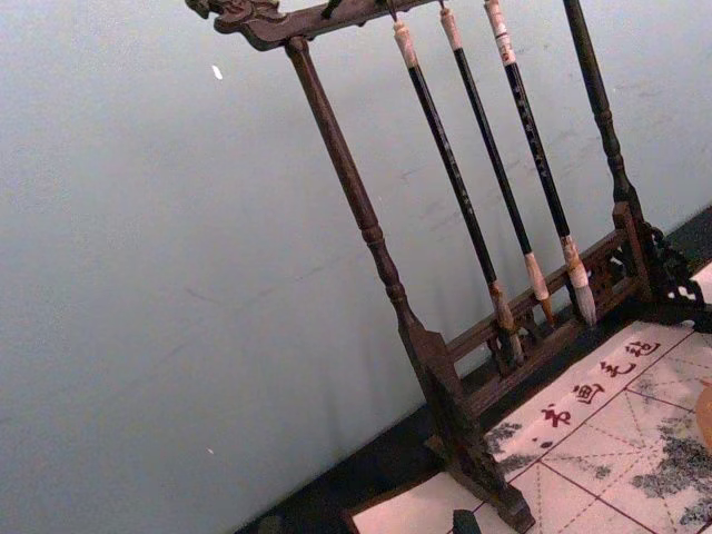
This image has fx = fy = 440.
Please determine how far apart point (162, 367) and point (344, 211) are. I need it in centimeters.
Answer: approximately 20.0 cm
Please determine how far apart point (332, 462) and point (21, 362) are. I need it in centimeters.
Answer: approximately 27.6 cm
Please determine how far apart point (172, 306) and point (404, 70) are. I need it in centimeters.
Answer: approximately 28.0 cm
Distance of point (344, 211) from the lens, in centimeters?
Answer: approximately 38.8 cm
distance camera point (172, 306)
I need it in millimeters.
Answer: approximately 352 mm
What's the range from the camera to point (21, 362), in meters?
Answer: approximately 0.322 m
